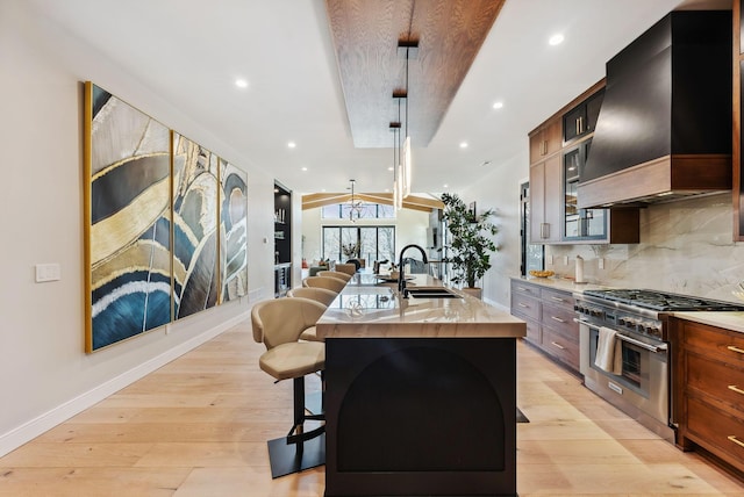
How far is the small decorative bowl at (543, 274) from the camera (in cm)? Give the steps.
Endpoints: (529, 274), (554, 274)
True size: about 31.5 cm
Size in pixels = 554 - 529 = 25 px
Focal length: about 350 px
Distance from the camera = focal length * true size / size in pixels = 350 * 31.5 / 25 = 441.0 cm
